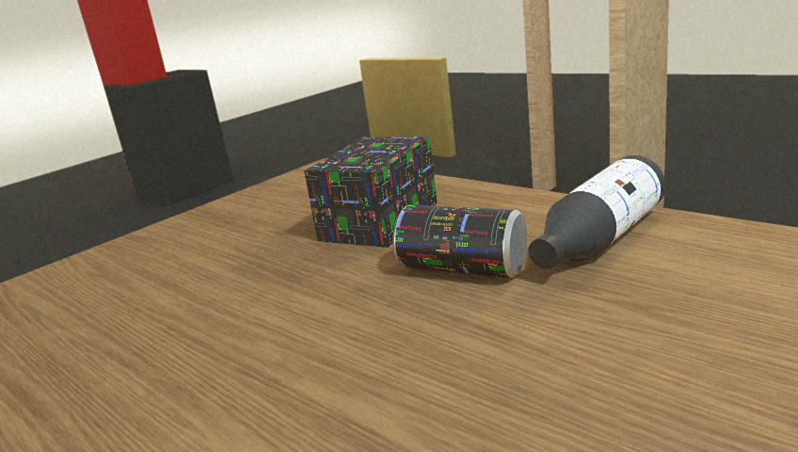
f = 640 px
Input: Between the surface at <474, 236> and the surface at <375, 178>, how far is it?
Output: approx. 153 millimeters
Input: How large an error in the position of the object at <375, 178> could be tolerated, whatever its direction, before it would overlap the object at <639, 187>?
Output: approx. 178 millimeters
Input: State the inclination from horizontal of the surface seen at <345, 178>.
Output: approx. 90 degrees
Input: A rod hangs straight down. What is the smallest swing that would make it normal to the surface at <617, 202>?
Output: approx. 55 degrees
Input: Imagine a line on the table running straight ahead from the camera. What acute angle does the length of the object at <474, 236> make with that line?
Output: approx. 61 degrees
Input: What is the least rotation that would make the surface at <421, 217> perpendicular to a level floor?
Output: approx. 61 degrees
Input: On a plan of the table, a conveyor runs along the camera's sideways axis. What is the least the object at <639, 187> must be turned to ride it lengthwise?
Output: approx. 48 degrees
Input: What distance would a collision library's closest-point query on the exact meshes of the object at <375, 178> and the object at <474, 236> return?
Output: approx. 44 millimeters
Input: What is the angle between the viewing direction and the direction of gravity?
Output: approx. 68 degrees
